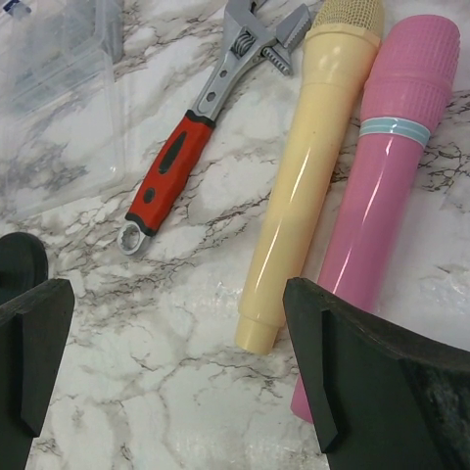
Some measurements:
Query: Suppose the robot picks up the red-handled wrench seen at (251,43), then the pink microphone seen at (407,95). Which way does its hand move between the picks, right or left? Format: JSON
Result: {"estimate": "right"}
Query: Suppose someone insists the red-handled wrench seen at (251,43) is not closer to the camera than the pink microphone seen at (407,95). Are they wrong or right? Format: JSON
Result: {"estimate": "right"}
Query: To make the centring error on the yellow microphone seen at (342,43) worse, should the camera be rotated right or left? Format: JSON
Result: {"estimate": "left"}
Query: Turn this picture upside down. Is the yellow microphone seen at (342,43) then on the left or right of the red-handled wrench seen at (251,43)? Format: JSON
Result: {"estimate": "left"}
